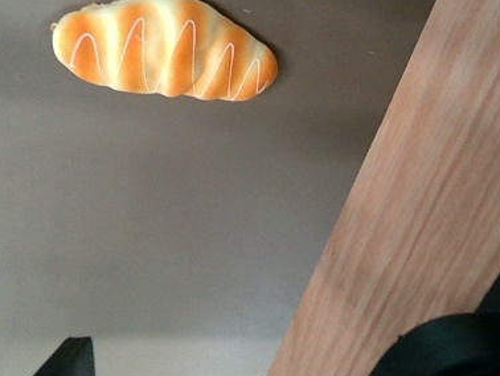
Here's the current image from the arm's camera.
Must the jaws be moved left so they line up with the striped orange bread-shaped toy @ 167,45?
yes
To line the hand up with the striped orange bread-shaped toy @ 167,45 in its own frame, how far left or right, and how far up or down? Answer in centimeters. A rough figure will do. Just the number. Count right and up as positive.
(-5, 9)
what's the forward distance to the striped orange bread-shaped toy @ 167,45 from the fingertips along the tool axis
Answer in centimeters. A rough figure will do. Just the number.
15
